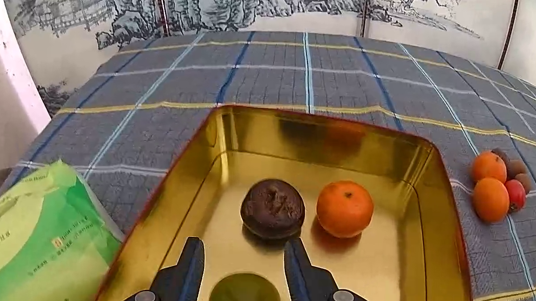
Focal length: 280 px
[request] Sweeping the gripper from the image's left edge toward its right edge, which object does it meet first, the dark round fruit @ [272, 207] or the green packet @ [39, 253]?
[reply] the green packet
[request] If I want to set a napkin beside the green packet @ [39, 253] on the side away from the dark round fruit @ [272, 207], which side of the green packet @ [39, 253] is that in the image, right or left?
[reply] left
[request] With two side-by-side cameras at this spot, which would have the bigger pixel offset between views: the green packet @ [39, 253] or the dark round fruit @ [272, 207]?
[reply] the green packet
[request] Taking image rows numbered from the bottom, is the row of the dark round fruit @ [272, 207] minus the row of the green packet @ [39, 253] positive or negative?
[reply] positive
